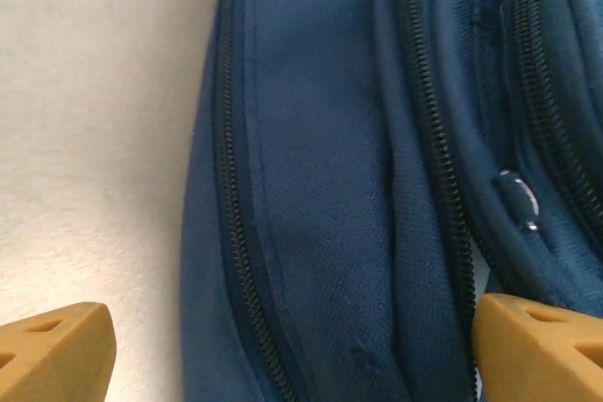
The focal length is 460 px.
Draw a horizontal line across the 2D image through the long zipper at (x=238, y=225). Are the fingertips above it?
No.
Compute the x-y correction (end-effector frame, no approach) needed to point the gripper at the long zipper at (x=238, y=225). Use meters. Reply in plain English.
0.014 m left and 0.007 m up to line up with the long zipper at (x=238, y=225).
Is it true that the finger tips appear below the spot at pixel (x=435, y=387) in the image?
No.
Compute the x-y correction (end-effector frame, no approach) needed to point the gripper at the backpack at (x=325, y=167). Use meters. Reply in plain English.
0.007 m right and 0.021 m up to line up with the backpack at (x=325, y=167).
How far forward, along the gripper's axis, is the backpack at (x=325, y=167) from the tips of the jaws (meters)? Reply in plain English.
I'd say 0.030 m.
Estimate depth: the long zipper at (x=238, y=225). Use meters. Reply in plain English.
Approximately 0.112 m.
